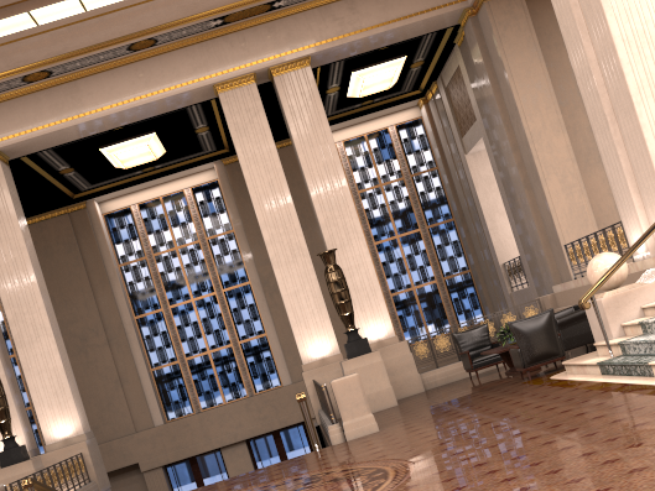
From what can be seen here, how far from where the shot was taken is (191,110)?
21.7 meters

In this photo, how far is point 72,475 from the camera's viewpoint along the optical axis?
1756 cm

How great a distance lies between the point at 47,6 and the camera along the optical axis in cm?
1648

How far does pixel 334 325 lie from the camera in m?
26.1

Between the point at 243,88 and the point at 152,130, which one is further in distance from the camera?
the point at 152,130

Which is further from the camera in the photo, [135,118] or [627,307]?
[135,118]

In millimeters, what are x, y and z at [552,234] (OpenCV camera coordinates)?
(3979, -186, 19360)

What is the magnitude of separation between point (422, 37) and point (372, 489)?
47.0ft

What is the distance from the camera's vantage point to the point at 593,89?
14.6 metres

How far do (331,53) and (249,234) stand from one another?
23.6 ft

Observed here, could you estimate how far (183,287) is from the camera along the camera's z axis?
26.8 metres

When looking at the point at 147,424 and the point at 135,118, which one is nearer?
the point at 135,118

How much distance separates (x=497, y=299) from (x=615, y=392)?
1538cm

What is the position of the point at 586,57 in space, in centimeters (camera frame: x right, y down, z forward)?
(340, -246, 1459)

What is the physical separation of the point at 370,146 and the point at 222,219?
13.4ft

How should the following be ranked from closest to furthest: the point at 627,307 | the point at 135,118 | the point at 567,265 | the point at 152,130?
the point at 627,307 < the point at 567,265 < the point at 135,118 < the point at 152,130

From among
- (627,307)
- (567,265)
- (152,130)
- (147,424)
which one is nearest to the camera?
(627,307)

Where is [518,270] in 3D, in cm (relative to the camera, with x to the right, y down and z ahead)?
(407, 54, 2331)

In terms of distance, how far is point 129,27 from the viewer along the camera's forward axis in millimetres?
18460

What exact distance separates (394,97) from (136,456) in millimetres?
10501

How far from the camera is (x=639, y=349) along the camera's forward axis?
462 inches

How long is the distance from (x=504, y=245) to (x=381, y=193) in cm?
394

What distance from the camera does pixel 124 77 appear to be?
1961cm
